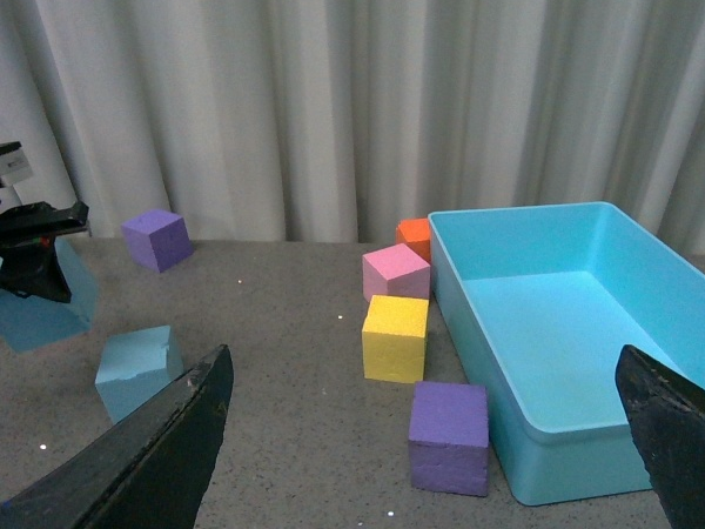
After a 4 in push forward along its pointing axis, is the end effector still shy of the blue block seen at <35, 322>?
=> Yep.
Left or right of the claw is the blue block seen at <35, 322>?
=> Left.
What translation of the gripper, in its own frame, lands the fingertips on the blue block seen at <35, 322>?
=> 10.8 in to the left / 6.2 in down / 8.2 in forward.
